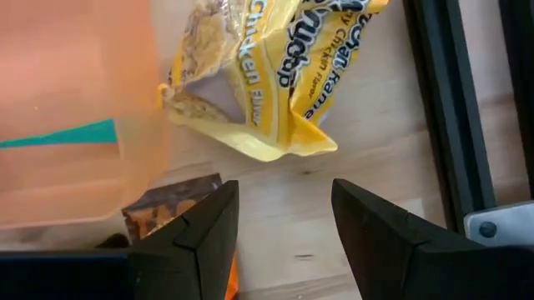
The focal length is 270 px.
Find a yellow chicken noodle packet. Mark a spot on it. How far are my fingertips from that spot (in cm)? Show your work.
Where the fingertips would meet: at (291, 194), depth: about 10.9 cm
Yellow chicken noodle packet: at (268, 51), depth: about 12.9 cm
Ahead = object depth - fingertip depth = 12.9 - 10.9 = 2.0 cm
Right of the fingertips: about -0.9 cm
Down from the fingertips: about -6.5 cm
Distance = sqrt(ahead^2 + right^2 + down^2) = sqrt(2.0^2 + (-0.9)^2 + (-6.5)^2) = 6.9 cm
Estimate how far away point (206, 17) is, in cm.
14.0
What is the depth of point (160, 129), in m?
0.20
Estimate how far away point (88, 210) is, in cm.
21.1
